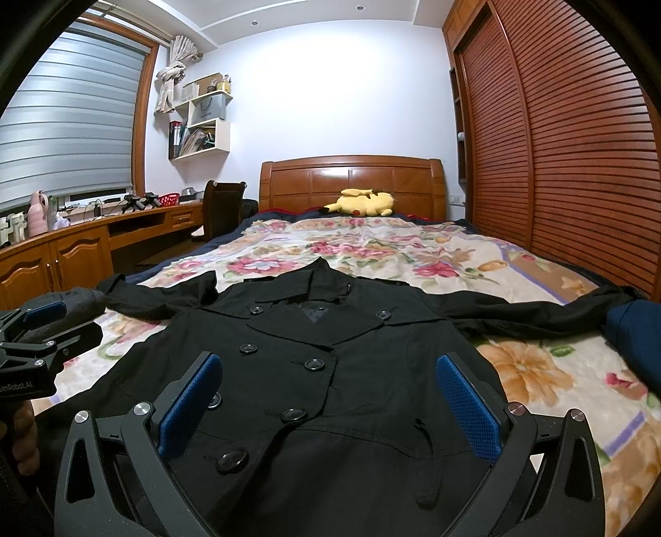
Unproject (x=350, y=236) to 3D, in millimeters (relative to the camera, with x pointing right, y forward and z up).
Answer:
(112, 1257, 218)

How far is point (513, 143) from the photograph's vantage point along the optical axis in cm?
81.6

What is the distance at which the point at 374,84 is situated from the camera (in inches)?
65.62

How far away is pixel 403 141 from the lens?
1.791 m

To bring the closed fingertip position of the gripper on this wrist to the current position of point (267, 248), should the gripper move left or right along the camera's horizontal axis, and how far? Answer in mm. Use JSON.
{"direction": "left", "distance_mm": 244}

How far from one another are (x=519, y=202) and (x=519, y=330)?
3.099ft

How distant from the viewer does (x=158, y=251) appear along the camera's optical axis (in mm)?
1403

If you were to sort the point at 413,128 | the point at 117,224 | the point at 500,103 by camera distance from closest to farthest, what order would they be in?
the point at 500,103 < the point at 117,224 < the point at 413,128

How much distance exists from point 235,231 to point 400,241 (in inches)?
37.09

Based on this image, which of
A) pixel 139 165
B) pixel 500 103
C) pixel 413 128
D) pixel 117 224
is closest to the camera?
pixel 500 103

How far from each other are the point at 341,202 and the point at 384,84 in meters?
1.177

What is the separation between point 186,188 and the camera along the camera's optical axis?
6.747 feet

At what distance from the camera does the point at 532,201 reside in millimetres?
759

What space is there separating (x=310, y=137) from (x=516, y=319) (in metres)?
2.065

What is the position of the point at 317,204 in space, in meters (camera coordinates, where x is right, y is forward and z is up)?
(-0.083, 1.921, 0.584)

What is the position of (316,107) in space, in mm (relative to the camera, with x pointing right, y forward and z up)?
(-100, 1789, 1442)

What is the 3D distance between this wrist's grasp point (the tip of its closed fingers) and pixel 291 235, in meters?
1.255

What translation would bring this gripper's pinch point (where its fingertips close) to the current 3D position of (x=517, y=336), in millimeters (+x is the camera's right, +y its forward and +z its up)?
(240, 127, -35)

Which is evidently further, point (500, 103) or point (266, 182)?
point (266, 182)

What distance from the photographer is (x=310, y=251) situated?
3.197 ft

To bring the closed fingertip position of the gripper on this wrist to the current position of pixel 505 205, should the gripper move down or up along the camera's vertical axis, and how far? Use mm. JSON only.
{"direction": "up", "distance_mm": 404}

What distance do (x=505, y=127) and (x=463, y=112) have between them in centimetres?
57.9

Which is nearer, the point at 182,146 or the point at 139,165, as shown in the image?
the point at 139,165

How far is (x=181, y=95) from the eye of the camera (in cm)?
161.1

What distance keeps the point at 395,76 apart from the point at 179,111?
6.317 ft

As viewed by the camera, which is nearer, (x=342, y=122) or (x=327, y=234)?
(x=327, y=234)

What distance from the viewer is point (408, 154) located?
5.968 ft
